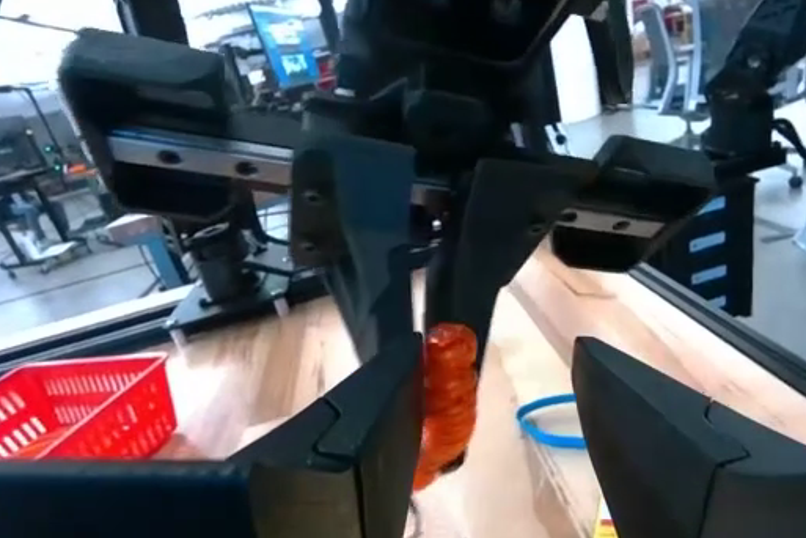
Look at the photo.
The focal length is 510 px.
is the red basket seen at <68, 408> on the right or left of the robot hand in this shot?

left

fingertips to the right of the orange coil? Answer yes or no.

yes

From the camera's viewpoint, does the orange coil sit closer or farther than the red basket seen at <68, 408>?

closer

